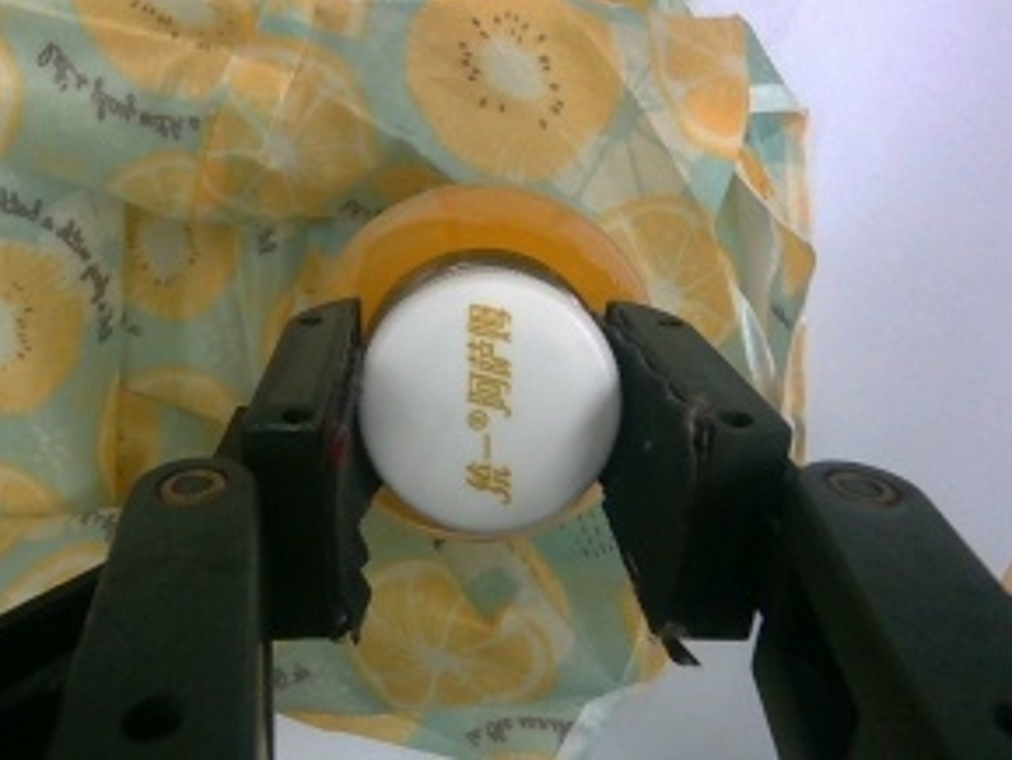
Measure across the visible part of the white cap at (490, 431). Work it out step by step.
True size ≈ 3.3 cm
Opposite edges: (490, 267), (490, 534)
Apparent size = 534 - 267 = 267 px
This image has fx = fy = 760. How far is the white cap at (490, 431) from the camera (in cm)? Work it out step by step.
Distance from the camera = focal length * true size / apparent size = 760 * 3.3 / 267 = 9.4 cm
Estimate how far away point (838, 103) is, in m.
0.238
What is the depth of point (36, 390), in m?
0.198
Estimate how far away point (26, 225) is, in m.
0.186
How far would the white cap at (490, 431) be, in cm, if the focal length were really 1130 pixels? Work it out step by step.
Distance from the camera = focal length * true size / apparent size = 1130 * 3.3 / 267 = 14.0 cm
